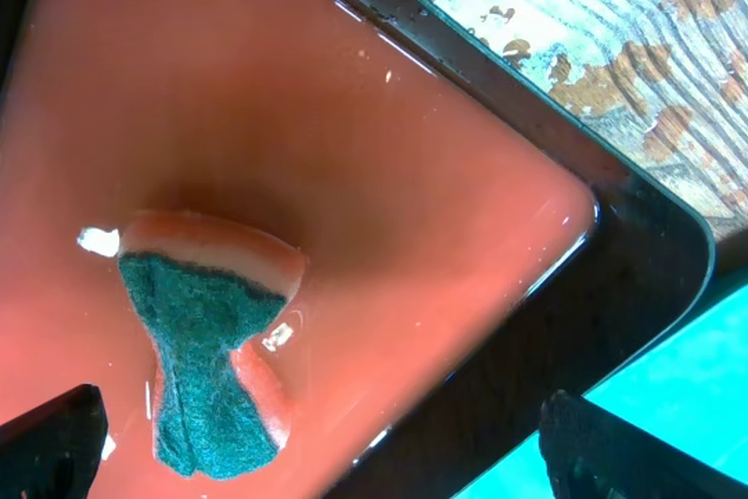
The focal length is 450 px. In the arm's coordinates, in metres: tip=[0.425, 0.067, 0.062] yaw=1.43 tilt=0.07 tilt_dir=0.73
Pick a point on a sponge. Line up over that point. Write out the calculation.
Sponge: at (205, 352)
Going straight down, the gripper lands at: (312, 261)
Gap right in the image ~ -0.032 m
Gap up in the image ~ -0.016 m
Image right, in the arm's axes = (cos(yaw), sin(yaw)) = (cos(1.43), sin(1.43)) = (0.140, 0.990)
Image up, in the arm's axes = (-sin(yaw), cos(yaw)) = (-0.990, 0.140)
Move = gap right * image right + gap up * image up = -0.032 * (0.140, 0.990) + (-0.016) * (-0.990, 0.140) = (0.011, -0.034) m
Target = tip + move = (0.425, 0.067) + (0.011, -0.034) = (0.436, 0.033) m
Distance to move = sqrt(0.011**2 + (-0.034)**2) = 0.036 m
Lined up already (within 0.02 m)? 0.036 >= 0.02, so no
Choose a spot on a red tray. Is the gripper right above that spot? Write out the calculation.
Red tray: at (435, 237)
Going straight down, the gripper lands at: (312, 261)
Gap right in the image ~ 0.041 m
Gap up in the image ~ 0.009 m
Image right, in the arm's axes = (cos(yaw), sin(yaw)) = (cos(1.43), sin(1.43)) = (0.140, 0.990)
Image up, in the arm's axes = (-sin(yaw), cos(yaw)) = (-0.990, 0.140)
Move = gap right * image right + gap up * image up = 0.041 * (0.140, 0.990) + 0.009 * (-0.990, 0.140) = (-0.003, 0.042) m
Target = tip + move = (0.425, 0.067) + (-0.003, 0.042) = (0.422, 0.109) m
Distance to move = sqrt((-0.003)**2 + 0.042**2) = 0.042 m
Lined up (within 0.02 m)? 0.042 >= 0.02, so no
